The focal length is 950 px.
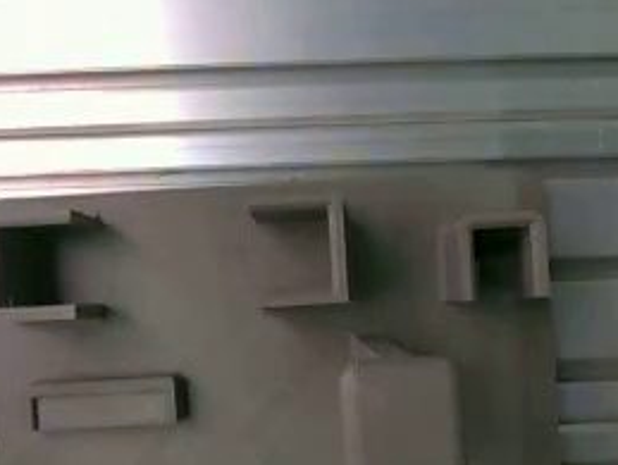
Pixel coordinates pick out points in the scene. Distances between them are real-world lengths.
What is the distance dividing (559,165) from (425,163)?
0.052 metres

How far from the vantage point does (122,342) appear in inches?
14.24

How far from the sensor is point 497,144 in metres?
0.370

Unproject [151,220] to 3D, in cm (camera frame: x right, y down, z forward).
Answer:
(-6.0, -0.4, 36.5)

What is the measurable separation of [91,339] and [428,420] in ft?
0.593

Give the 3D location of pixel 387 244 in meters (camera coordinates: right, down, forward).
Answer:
(0.030, 0.005, 0.362)

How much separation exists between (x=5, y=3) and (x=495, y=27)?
19.3cm

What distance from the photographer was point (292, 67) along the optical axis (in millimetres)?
375

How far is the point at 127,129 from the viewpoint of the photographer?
375 millimetres

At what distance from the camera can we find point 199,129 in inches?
14.72

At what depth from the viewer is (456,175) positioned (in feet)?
1.209

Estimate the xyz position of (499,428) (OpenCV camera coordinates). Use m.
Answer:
(0.073, 0.075, 0.356)

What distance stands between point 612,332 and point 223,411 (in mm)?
154

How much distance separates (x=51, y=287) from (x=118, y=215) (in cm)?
3.8

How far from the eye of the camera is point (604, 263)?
36.7 centimetres

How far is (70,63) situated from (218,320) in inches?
4.63

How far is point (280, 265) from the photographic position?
361 millimetres

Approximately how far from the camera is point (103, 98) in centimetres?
37.6
